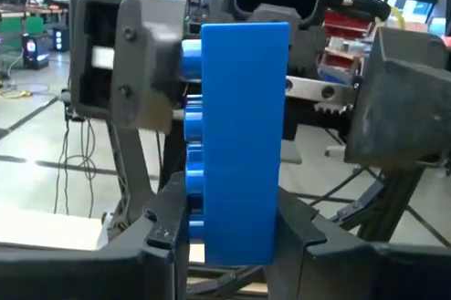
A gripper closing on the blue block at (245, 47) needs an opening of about 0.02m.
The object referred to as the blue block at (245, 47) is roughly 0.06m long.
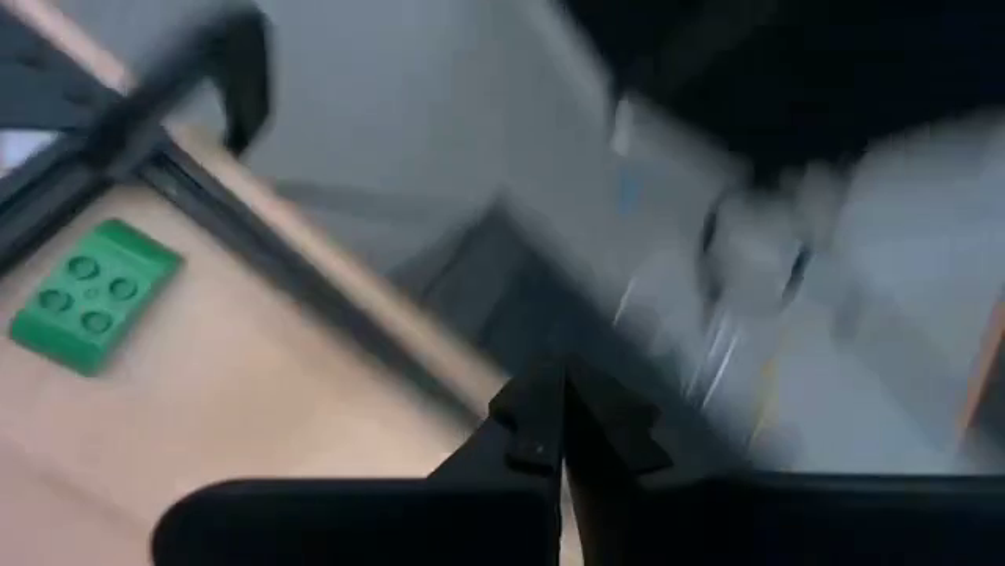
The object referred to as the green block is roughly 0.06m long.
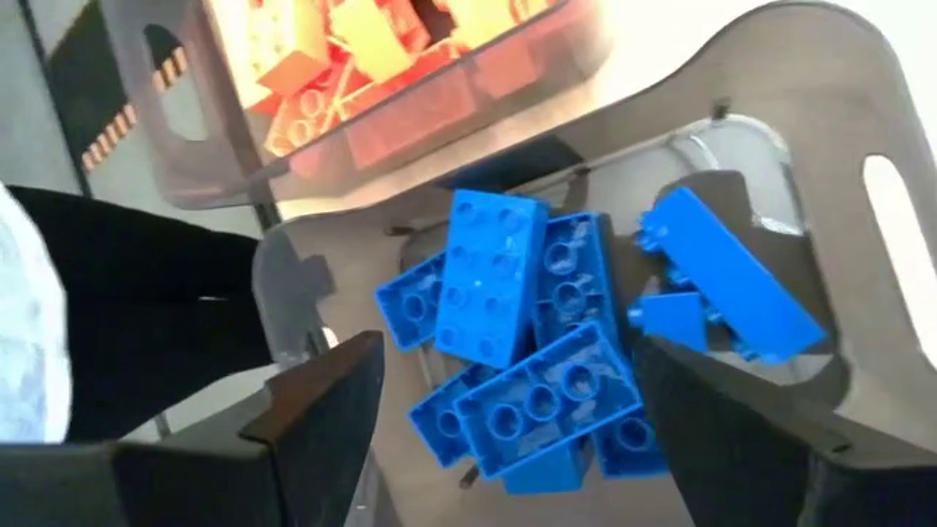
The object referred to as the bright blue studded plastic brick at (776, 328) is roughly 0.07m long.
